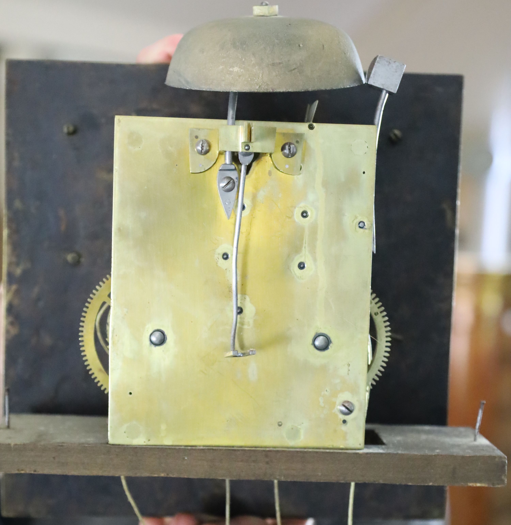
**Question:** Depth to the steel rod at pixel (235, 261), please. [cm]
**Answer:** 46.9

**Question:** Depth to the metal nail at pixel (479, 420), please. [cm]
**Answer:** 50.3

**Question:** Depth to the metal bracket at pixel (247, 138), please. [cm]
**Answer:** 46.4

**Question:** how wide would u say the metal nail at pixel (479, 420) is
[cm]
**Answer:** 0.2

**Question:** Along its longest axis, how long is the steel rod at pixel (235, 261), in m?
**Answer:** 0.096

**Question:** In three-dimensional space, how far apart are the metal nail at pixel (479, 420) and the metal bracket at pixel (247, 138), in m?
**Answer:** 0.199

